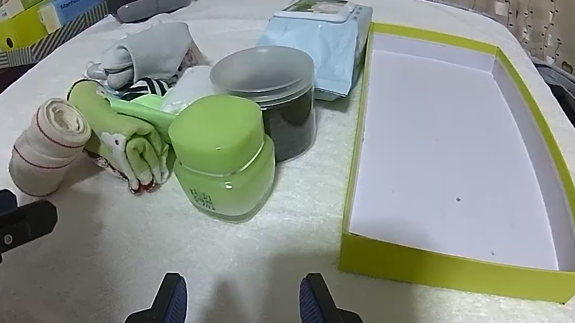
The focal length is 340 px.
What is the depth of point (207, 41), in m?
0.403
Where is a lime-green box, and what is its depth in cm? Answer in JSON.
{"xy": [463, 194], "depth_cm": 19.0}
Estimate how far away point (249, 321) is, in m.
0.163
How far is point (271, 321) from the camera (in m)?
0.162
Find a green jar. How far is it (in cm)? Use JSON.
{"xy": [225, 166], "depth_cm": 17.4}
